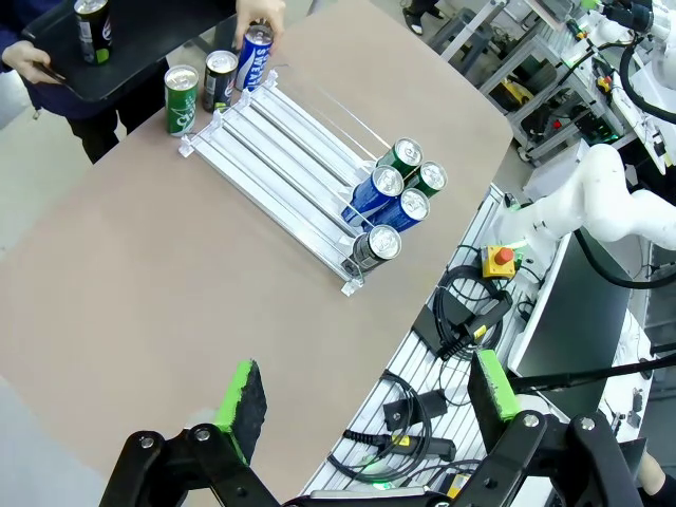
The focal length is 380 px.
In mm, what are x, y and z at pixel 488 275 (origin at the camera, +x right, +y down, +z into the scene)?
(375, 43, 896)

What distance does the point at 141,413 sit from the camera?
18.48 inches

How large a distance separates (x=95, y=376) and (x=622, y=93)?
8.868 feet

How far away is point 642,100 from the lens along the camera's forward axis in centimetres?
50.9

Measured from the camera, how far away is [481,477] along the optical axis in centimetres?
7.4

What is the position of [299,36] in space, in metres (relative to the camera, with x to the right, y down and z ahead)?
(-0.084, -0.501, 0.764)

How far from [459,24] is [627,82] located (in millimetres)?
1954

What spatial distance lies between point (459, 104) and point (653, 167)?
2153mm

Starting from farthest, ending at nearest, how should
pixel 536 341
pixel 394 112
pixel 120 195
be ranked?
pixel 536 341 > pixel 394 112 > pixel 120 195

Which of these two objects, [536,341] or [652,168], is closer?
[536,341]

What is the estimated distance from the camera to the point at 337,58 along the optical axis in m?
0.781

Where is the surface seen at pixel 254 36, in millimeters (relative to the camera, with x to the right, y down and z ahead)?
(-138, -370, 556)

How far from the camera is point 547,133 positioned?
89.25 inches

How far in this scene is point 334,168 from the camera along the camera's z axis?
2.254ft

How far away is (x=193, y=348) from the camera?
525mm

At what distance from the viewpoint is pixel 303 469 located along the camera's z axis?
20.90 inches

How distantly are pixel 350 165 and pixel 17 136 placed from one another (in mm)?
1645

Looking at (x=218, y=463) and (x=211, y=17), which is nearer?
(x=218, y=463)

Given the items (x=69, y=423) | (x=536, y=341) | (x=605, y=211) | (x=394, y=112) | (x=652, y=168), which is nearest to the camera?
(x=69, y=423)

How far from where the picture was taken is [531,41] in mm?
1667

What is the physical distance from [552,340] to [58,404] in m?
1.097

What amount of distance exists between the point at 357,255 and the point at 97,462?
0.508 metres
